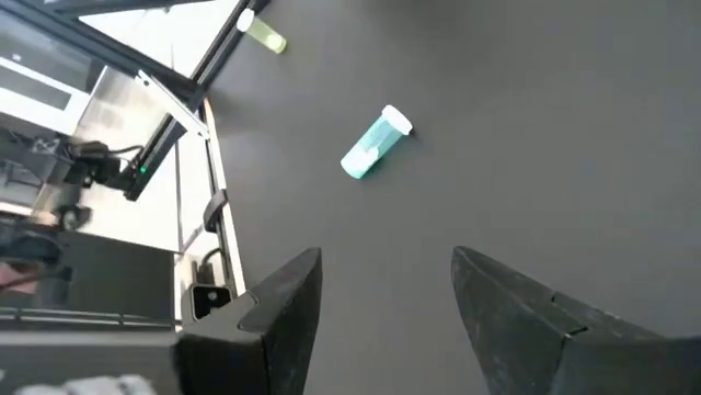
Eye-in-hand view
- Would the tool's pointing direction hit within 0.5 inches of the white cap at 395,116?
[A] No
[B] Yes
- [A]
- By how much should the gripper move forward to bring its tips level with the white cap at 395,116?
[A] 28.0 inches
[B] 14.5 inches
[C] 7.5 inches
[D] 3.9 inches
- [C]
